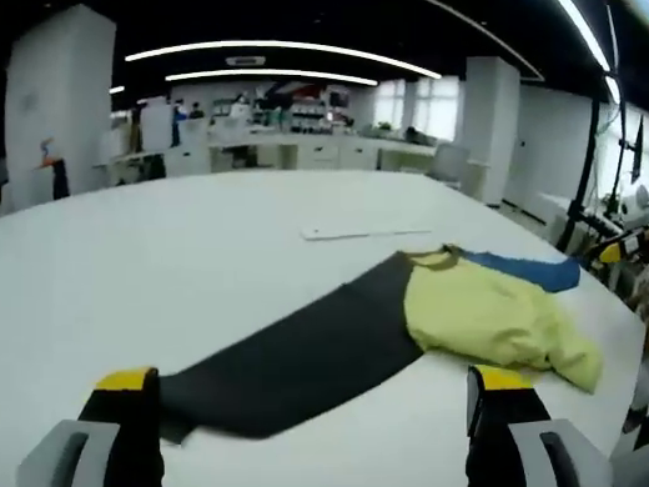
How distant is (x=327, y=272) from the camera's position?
38.4 cm

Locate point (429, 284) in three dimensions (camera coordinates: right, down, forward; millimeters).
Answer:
(156, 58, 366)

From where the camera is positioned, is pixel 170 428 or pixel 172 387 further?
pixel 172 387

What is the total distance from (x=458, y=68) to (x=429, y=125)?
1.499m

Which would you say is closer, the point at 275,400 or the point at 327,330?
the point at 275,400

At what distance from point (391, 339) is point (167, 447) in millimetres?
247

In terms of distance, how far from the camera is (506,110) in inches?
126.73

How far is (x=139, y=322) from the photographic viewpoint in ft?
0.814

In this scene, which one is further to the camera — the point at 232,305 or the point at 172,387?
the point at 232,305

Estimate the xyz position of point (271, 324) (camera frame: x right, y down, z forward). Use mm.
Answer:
(-58, 89, 280)

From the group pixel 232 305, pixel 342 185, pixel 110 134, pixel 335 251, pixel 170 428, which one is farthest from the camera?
pixel 110 134

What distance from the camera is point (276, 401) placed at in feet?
0.636

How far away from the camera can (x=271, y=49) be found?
15.025 feet

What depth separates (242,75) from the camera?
4996 mm

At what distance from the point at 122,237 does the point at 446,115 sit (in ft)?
18.466

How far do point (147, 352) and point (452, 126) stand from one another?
5.570 m

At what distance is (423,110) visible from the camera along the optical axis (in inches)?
198.18

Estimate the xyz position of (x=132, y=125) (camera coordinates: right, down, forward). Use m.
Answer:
(-1.714, -1.108, 1.764)

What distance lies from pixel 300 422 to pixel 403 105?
658.7 centimetres

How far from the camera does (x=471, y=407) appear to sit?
3.03 inches

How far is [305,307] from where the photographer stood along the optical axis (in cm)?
31.1

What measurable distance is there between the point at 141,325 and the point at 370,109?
6.663 metres

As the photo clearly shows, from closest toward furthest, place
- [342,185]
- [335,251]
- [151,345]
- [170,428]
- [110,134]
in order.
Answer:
[170,428] → [151,345] → [335,251] → [342,185] → [110,134]
